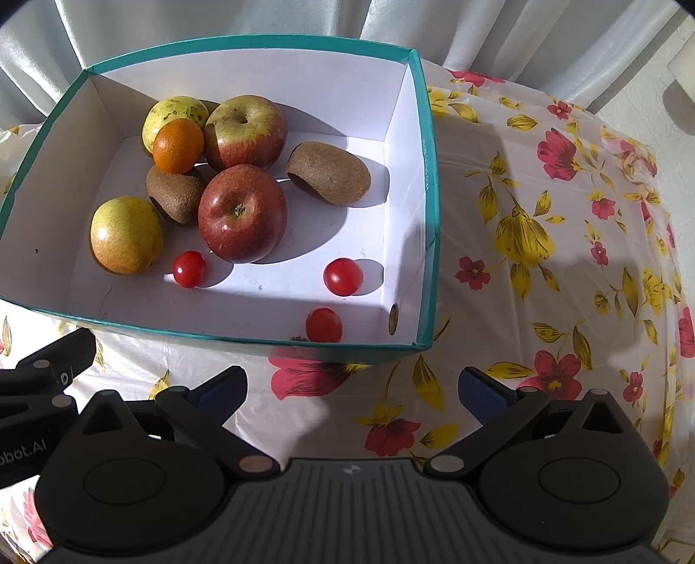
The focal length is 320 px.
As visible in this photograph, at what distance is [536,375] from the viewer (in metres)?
0.236

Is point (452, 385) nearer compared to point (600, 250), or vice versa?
point (452, 385)

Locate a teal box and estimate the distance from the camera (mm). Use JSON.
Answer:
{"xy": [428, 174], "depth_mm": 154}

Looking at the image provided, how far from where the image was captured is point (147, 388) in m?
0.203

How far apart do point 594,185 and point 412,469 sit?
1.370 ft

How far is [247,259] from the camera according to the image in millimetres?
213

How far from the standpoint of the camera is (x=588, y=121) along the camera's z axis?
12.97 inches

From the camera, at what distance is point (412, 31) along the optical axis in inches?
11.19

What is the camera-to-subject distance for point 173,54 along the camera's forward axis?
17.1 centimetres

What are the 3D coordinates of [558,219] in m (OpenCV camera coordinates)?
(0.217, -0.077, 0.284)

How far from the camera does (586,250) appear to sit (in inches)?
10.97

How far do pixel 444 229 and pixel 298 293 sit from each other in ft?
0.428

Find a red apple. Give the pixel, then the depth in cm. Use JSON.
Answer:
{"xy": [242, 214], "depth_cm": 19.6}

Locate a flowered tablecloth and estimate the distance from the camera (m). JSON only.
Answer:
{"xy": [543, 243], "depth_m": 0.272}

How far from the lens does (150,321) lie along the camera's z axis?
0.706 ft

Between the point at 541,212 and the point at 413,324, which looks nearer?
the point at 413,324

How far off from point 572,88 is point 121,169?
0.618m

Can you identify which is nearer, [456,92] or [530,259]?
[530,259]

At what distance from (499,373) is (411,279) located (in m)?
0.130

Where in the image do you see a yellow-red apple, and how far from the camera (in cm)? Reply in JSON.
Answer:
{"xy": [246, 132], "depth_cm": 20.3}

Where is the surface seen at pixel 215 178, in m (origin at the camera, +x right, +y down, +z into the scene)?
(-0.089, -0.075, 0.192)
